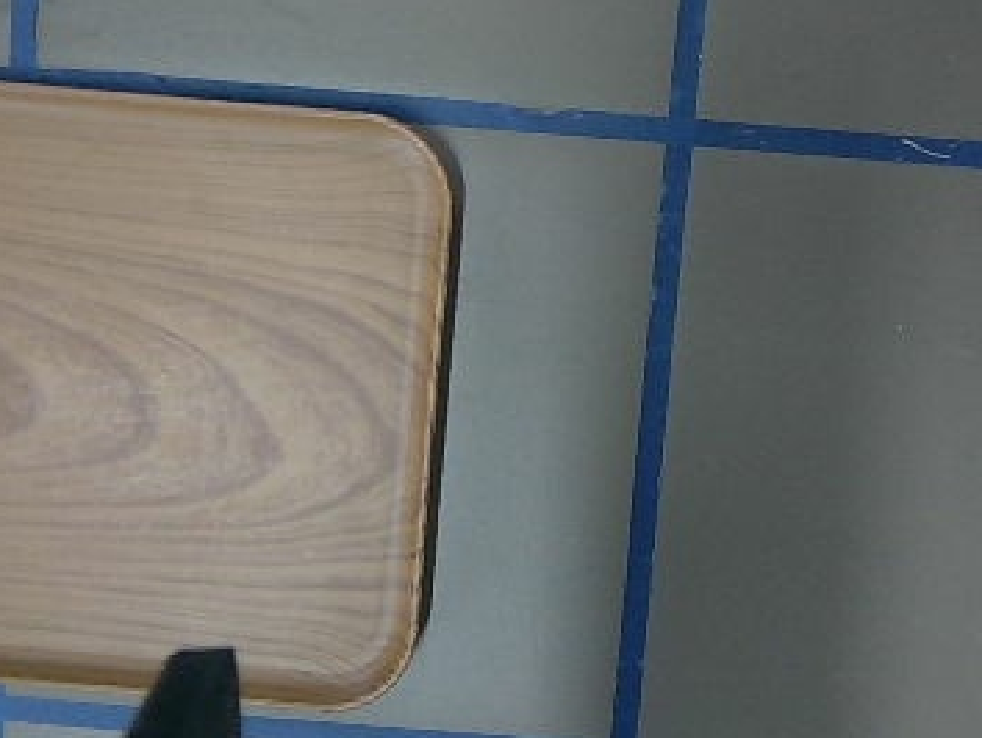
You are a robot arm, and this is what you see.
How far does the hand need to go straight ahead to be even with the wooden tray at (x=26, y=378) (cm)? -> 32.0 cm
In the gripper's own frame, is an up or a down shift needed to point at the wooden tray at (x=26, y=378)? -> down
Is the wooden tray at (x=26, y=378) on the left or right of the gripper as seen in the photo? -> left
